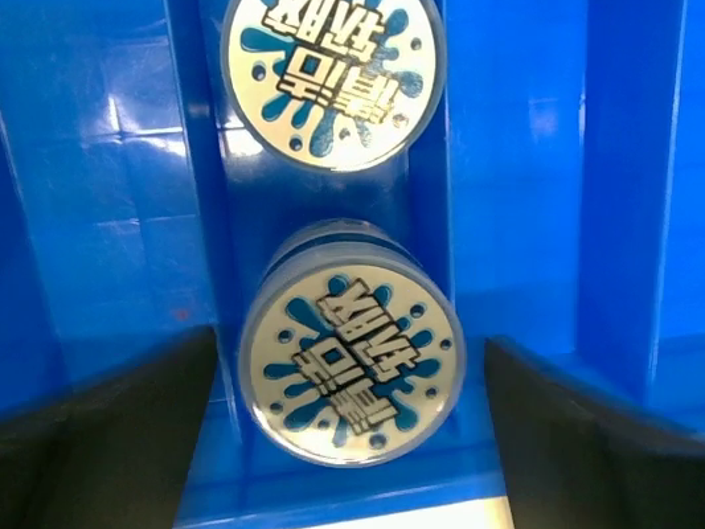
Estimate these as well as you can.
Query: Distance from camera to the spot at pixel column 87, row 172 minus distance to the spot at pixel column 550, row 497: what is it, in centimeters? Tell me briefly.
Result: The spot at pixel column 87, row 172 is farther by 11.7 cm.
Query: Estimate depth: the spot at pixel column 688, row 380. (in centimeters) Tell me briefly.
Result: Estimated at 22.7 cm.
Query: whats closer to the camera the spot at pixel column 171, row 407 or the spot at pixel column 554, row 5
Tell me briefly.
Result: The spot at pixel column 171, row 407 is nearer the lens.
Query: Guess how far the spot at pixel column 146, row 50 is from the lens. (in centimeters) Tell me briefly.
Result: Its depth is about 20.6 cm.
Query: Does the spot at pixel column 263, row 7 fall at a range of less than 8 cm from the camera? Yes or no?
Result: no
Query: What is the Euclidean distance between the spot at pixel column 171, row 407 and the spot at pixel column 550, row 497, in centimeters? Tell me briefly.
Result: Estimated: 8.7 cm.
